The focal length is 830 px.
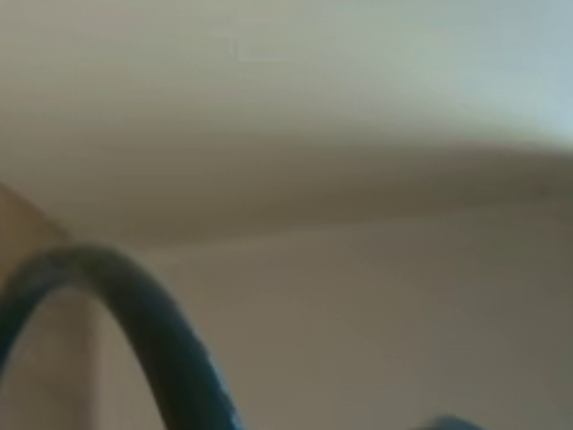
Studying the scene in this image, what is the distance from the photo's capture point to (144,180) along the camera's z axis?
98.3 cm

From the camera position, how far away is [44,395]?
38.64 inches

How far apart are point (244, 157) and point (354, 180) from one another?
156 millimetres

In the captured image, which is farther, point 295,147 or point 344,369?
point 344,369

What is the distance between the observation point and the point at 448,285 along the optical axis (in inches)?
42.35

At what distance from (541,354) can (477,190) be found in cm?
22.7

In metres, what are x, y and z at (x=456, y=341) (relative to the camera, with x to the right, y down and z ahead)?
(0.217, 0.162, 1.047)

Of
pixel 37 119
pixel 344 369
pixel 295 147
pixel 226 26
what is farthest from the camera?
pixel 344 369

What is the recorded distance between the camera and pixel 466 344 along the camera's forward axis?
3.423ft

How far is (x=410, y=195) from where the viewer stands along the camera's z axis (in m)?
1.088

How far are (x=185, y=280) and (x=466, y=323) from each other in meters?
0.388

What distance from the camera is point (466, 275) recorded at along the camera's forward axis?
107.6 cm

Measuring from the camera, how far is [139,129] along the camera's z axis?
875mm

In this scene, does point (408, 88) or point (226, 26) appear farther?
point (408, 88)

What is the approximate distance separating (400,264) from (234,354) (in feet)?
0.823

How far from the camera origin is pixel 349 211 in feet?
3.642

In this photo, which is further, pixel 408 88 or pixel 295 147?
pixel 295 147

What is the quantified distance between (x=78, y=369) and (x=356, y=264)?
39.3 centimetres

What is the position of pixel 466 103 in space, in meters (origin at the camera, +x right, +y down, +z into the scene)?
(0.191, -0.116, 0.888)

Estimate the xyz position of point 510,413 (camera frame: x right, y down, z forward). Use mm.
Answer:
(275, 244, 1001)

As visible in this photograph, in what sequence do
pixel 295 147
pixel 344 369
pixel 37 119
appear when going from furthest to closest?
pixel 344 369, pixel 295 147, pixel 37 119

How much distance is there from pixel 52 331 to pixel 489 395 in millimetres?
548

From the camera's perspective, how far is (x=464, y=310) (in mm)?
1059
